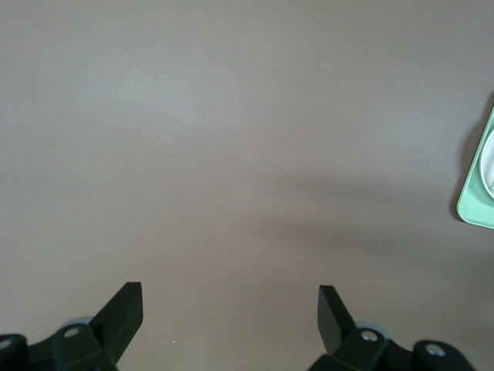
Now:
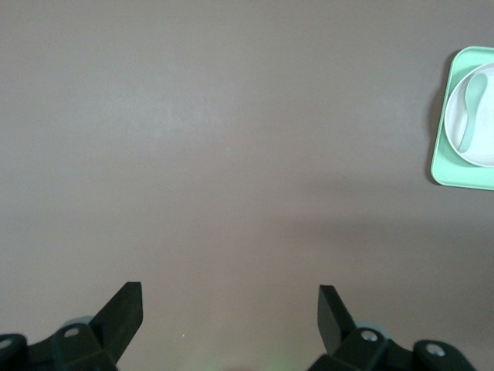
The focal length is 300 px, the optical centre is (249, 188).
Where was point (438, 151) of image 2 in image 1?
[467, 186]
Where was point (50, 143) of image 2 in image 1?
[60, 120]
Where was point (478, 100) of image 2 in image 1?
out of view
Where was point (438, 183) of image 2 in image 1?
[461, 219]
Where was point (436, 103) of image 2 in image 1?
[473, 136]
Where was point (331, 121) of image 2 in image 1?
[362, 140]
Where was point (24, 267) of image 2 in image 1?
[16, 247]
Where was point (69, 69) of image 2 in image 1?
[91, 44]
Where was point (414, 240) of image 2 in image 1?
[427, 274]
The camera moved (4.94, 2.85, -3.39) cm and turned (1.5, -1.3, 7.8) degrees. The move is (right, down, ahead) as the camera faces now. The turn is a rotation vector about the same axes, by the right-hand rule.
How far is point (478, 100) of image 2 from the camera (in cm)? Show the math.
Same point in image 1: out of view, so can't triangulate
Estimated depth ~ 56.2 cm
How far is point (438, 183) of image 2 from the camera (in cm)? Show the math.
Same point in image 1: (461, 219)
Lens distortion: small
Without the rotation = (461, 219) rotated by (-1.5, 1.3, -7.8) degrees = (475, 197)
Shift in x = 475 - 438 = 37 px
Pixels from centre = 475 - 249 = 226 px
Depth = (focal length * move right - pixels from centre * move ahead) / shift = (300 * 4.94 - 226 * (-3.39)) / 37 = (1482 - (-766.14)) / 37 = 2248.14 / 37 = 60.8 cm
